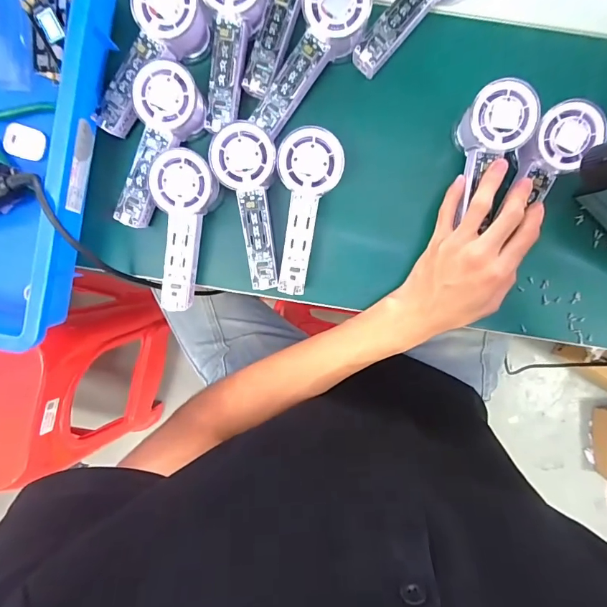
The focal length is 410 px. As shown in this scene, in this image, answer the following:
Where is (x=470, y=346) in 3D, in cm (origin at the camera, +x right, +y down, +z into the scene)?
(23.4, 6.0, 57.4)

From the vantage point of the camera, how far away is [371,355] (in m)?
0.40

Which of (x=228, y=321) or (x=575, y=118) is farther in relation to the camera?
(x=228, y=321)

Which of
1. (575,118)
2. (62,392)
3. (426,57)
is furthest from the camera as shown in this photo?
(62,392)

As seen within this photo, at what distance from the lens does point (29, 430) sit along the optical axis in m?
0.71

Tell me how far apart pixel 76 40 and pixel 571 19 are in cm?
51.8

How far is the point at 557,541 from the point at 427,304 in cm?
19.8

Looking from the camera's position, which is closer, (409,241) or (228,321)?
(409,241)

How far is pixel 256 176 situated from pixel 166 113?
0.10m

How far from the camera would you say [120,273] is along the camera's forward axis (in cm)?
43.0

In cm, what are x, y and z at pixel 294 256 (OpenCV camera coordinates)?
(-0.8, -4.4, 38.7)

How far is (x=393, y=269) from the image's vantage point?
1.515 ft

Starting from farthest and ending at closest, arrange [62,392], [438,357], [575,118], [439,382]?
[62,392] → [438,357] → [439,382] → [575,118]

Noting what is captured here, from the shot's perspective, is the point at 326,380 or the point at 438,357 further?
the point at 438,357

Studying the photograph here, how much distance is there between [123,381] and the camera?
3.974ft

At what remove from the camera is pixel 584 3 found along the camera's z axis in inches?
17.90

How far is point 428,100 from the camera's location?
0.42 meters

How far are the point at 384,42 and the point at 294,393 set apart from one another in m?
0.33

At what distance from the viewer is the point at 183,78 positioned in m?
0.36

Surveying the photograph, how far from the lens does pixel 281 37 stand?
374 mm

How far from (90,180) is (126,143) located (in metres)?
0.05

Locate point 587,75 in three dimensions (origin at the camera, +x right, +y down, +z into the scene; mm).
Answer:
(278, -223, 400)

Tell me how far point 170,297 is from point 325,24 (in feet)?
0.93
